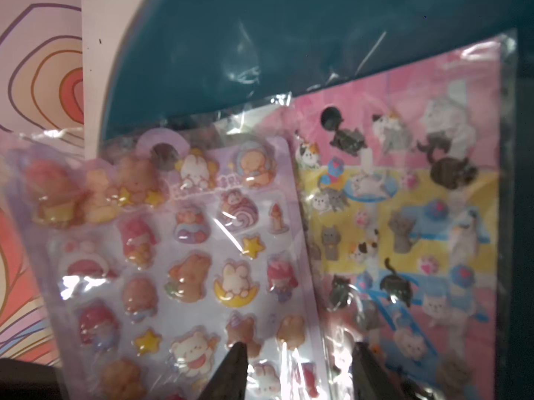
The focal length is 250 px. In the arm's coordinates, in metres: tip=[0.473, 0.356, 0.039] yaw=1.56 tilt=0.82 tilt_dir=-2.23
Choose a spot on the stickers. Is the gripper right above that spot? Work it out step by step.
Stickers: pixel (203, 242)
Going straight down, the gripper lands at: (325, 339)
Error right in the image ≈ -0.039 m
Error up in the image ≈ 0.039 m
Image right, in the arm's axes = (cos(yaw), sin(yaw)) = (cos(1.56), sin(1.56)) = (0.011, 1.000)
Image up, in the arm's axes = (-sin(yaw), cos(yaw)) = (-1.000, 0.011)
Move = error right × image right + error up × image up = -0.039 × (0.011, 1.000) + 0.039 × (-1.000, 0.011) = (-0.039, -0.039) m
Target = tip + move = (0.473, 0.356) + (-0.039, -0.039) = (0.434, 0.317) m
Length of the move = √((-0.039)² + (-0.039)²) = 0.055 m
Lined up (within 0.02 m)? 0.055 ≥ 0.02, so no
